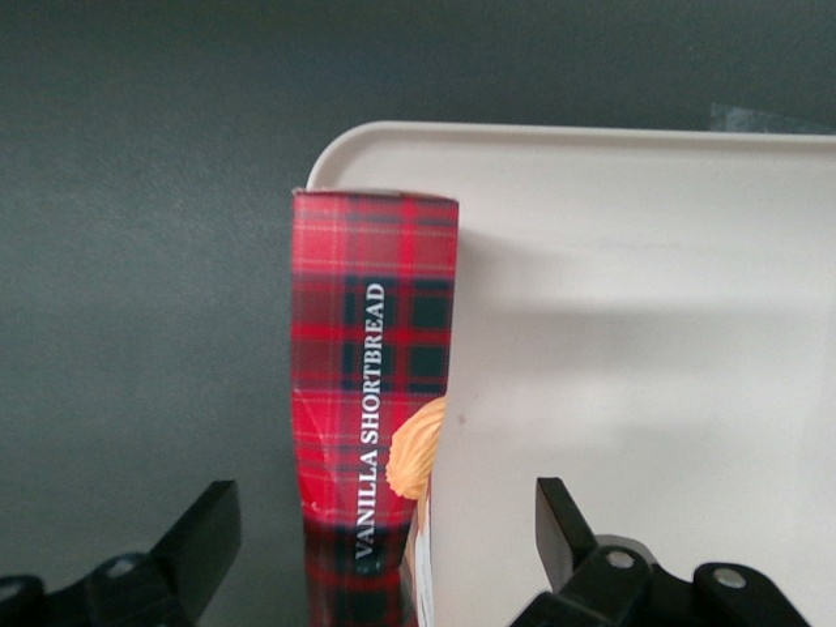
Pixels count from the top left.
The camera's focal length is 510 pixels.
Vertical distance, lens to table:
22.6 cm
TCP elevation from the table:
6.8 cm
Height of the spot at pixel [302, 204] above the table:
10.5 cm
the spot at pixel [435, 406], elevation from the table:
10.6 cm
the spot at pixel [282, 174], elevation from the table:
0.0 cm
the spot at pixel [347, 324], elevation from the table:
10.6 cm
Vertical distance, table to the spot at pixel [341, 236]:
10.5 cm
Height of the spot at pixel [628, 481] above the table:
0.0 cm
